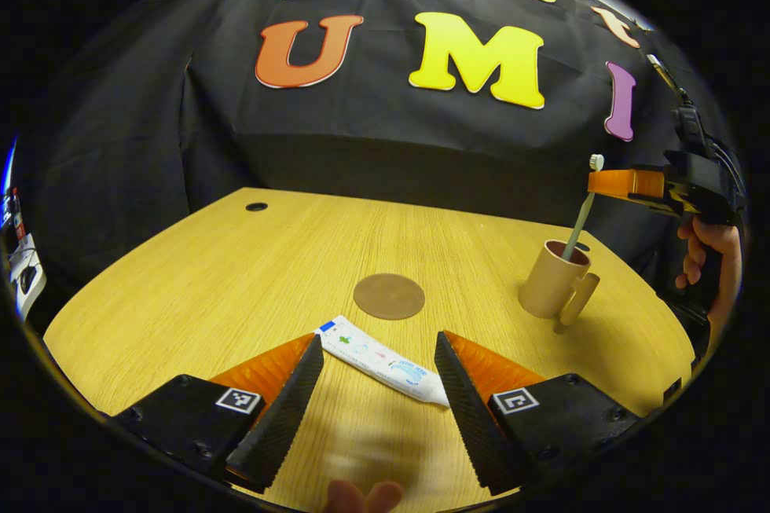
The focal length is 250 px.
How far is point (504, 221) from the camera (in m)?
0.63
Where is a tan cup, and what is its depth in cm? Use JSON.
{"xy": [554, 289], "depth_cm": 25.8}
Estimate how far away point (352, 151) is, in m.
0.58
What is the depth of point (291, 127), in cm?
55.4
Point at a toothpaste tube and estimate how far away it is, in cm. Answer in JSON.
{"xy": [382, 360], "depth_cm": 20.9}
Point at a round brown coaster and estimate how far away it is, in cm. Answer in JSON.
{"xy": [389, 295], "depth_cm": 31.2}
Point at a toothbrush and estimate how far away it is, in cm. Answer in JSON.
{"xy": [581, 218], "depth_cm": 23.8}
